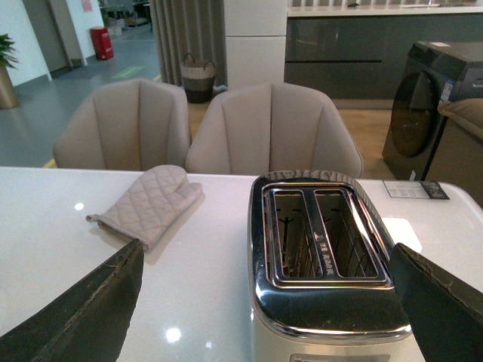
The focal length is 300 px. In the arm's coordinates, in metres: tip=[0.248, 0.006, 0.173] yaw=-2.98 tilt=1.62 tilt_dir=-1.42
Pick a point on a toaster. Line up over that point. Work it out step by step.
Toaster: pixel (324, 260)
Where the gripper would land: below the image
Offset right in the image ~ 0.073 m
Offset up in the image ~ 0.154 m
Image right, in the arm's axes = (cos(yaw), sin(yaw)) = (cos(-2.98), sin(-2.98)) = (-0.987, -0.161)
Image up, in the arm's axes = (-sin(yaw), cos(yaw)) = (0.161, -0.987)
Move = offset right * image right + offset up * image up = 0.073 * (-0.987, -0.161) + 0.154 * (0.161, -0.987) = (-0.047, -0.164) m
New position = tip + move = (0.248, 0.006) + (-0.047, -0.164) = (0.201, -0.158) m
Distance to move = sqrt((-0.047)**2 + (-0.164)**2) = 0.171 m
Lined up already (within 0.02 m)? 0.171 >= 0.02, so no
